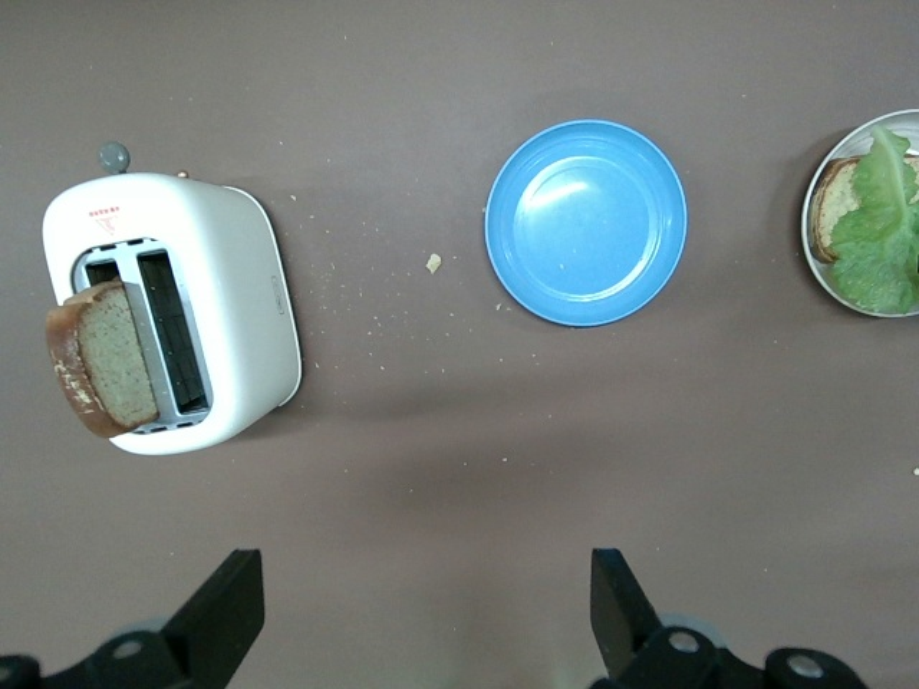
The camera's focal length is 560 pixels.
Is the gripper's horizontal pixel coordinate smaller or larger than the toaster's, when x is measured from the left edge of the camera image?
Larger
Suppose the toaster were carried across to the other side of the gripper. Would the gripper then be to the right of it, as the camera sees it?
No
